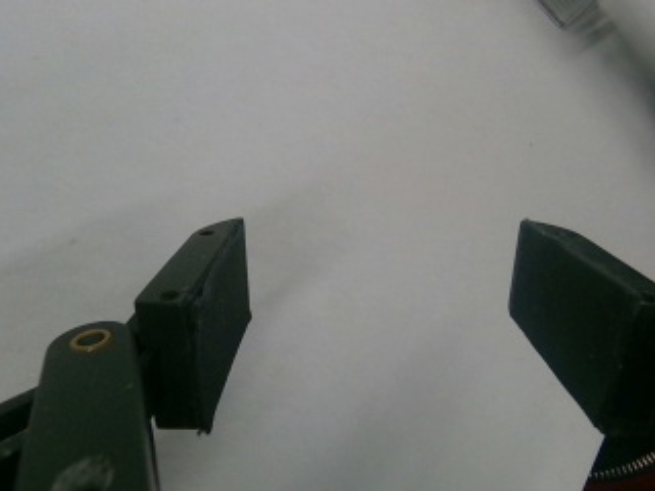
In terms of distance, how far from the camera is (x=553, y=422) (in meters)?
0.181

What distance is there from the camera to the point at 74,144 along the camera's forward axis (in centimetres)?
14.3

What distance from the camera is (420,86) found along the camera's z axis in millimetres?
228

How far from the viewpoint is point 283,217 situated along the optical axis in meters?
0.165

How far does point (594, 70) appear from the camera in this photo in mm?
318

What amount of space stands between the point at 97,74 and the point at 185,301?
0.407ft

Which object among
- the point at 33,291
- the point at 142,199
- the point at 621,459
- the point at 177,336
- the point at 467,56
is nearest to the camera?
the point at 177,336

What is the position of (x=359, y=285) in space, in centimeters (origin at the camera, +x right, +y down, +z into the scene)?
(1.2, 1.5, 16.8)

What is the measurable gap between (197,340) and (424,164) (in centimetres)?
16.1

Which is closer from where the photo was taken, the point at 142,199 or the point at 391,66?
the point at 142,199

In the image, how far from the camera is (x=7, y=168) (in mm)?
132

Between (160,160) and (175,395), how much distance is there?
102 millimetres

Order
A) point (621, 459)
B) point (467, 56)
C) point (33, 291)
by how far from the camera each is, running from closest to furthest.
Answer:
point (33, 291) → point (621, 459) → point (467, 56)

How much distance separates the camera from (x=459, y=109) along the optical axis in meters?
0.234

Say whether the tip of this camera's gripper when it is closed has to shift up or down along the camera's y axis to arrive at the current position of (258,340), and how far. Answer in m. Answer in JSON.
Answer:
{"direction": "down", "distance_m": 0.029}

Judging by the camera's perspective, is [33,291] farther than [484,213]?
No

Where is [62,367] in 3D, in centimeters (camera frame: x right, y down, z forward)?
(-3.7, 1.7, 6.2)

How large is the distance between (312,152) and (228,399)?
10.0 cm

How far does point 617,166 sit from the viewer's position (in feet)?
0.922

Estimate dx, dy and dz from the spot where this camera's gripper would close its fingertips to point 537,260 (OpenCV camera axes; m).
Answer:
(0.035, 0.001, -0.013)

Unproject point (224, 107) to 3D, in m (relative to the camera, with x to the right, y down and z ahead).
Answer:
(-0.040, -0.053, 0.172)

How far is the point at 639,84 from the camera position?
1.117 ft

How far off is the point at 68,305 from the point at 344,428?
9.2cm

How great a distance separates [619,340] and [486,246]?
0.133 metres

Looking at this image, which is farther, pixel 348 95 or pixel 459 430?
pixel 348 95

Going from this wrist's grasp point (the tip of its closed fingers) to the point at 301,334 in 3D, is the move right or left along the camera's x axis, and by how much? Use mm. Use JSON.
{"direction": "left", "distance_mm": 21}

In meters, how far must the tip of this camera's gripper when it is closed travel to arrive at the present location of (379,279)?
0.063
